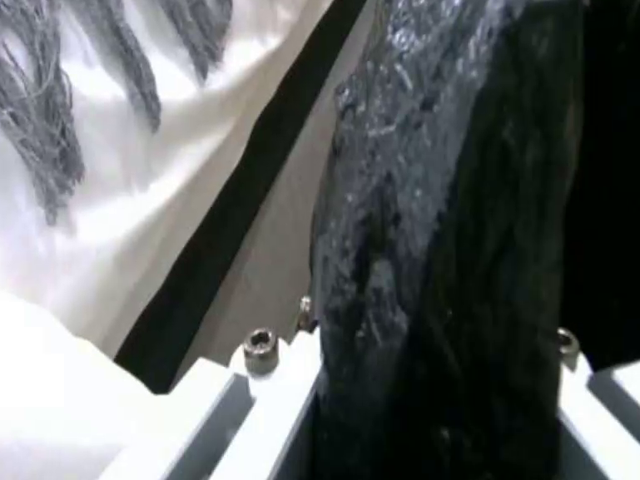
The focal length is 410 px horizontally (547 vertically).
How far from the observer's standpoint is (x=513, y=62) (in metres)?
0.056

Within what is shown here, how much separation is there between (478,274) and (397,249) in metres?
0.013

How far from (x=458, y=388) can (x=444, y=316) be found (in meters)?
0.011

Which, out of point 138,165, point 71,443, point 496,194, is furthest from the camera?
point 138,165

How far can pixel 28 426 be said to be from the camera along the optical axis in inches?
6.04

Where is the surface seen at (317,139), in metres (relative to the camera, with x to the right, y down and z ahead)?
(-0.003, -0.115, 0.615)

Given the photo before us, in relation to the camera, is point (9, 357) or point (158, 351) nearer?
point (9, 357)

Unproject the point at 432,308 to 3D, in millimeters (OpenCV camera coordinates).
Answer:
(18, 8, 62)

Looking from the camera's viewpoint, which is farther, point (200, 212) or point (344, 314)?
point (200, 212)

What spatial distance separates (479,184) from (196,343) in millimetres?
408

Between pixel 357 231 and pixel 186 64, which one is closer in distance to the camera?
pixel 357 231

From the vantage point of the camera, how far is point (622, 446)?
0.207 ft

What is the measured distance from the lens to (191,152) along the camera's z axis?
0.351 m

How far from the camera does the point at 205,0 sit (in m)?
0.359

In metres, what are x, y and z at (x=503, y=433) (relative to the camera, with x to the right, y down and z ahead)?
(0.032, 0.025, 0.068)

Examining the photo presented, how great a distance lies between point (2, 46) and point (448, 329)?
28.9 cm

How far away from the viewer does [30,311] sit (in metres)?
0.218

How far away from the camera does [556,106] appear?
5.7cm

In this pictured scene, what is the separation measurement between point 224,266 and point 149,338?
0.348 ft

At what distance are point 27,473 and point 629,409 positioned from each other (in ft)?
0.608

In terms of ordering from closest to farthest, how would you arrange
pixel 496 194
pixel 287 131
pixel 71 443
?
pixel 496 194, pixel 71 443, pixel 287 131

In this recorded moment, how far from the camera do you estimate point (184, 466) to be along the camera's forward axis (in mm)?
70

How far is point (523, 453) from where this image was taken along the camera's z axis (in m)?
0.069
